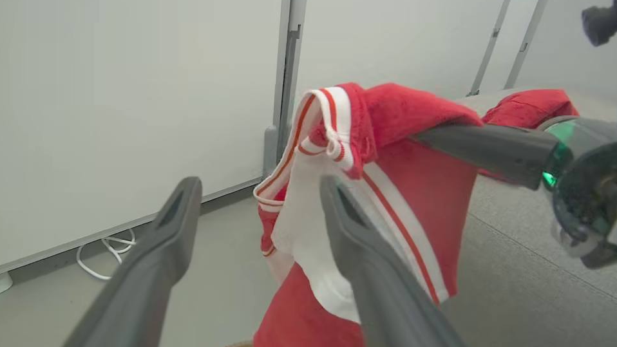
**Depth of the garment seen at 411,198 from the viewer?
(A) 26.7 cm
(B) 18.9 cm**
B

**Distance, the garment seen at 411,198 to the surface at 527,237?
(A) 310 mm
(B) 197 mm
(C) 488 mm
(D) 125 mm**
A

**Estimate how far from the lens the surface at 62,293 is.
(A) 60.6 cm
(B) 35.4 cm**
A

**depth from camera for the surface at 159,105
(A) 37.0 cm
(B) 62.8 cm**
B

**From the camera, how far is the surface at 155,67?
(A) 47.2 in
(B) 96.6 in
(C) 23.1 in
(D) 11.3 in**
C

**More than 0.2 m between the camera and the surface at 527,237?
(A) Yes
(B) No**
A

